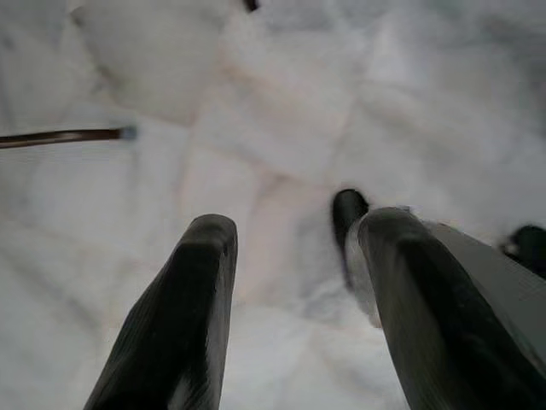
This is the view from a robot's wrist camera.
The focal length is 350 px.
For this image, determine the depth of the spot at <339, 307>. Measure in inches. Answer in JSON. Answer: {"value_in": 25.0}
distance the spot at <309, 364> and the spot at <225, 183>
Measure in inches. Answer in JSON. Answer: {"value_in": 14.9}
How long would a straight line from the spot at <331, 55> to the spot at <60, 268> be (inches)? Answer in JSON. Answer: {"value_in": 28.8}
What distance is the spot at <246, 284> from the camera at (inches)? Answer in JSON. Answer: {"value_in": 25.8}
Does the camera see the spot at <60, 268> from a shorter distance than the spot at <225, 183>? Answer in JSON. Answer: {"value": false}
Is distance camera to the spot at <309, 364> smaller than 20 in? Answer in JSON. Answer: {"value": false}
